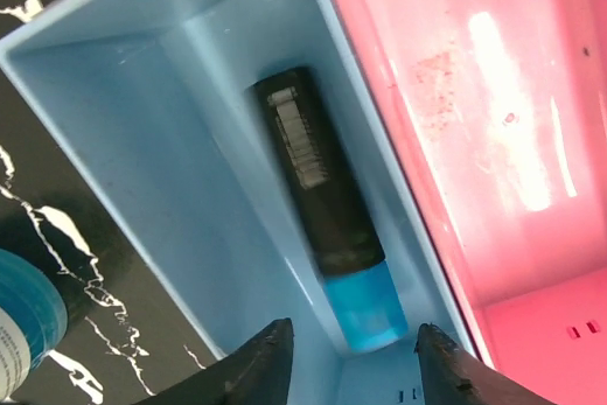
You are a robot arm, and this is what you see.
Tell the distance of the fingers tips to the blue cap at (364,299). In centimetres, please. 2.6 cm
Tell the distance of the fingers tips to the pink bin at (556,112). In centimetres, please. 10.7 cm
